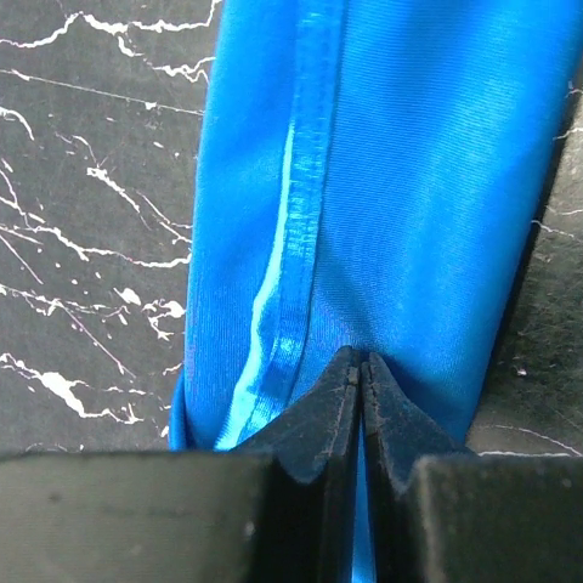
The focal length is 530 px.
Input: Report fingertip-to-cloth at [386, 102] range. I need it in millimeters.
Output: Approx. 69 mm
